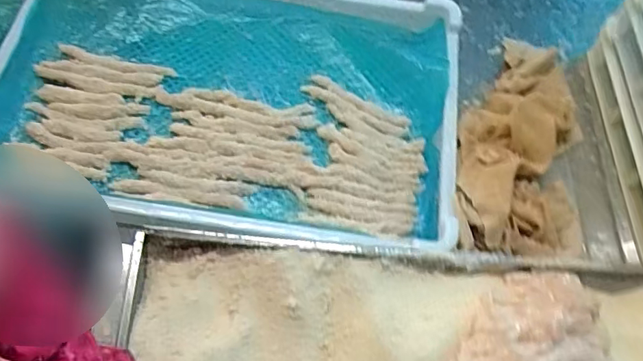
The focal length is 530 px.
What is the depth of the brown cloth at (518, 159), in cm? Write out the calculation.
Opposite edges: (518, 40), (518, 255)
Physical size ≈ 27.3 cm
Apparent size = 255 − 40 = 215 px
Depth = focal length × physical size ÷ apparent size = 530 × 27.3 ÷ 215 = 67.3 cm
